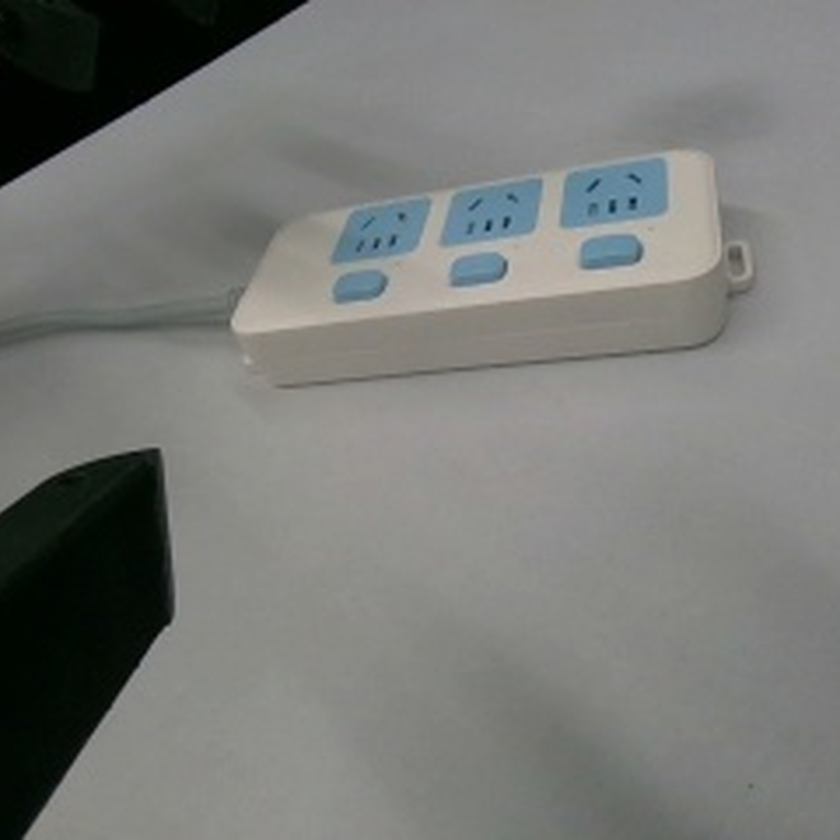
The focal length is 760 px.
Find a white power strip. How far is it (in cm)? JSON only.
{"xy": [568, 264], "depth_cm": 23.0}
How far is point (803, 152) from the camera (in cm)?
27.2
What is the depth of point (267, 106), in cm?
46.8
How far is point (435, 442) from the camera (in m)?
0.24
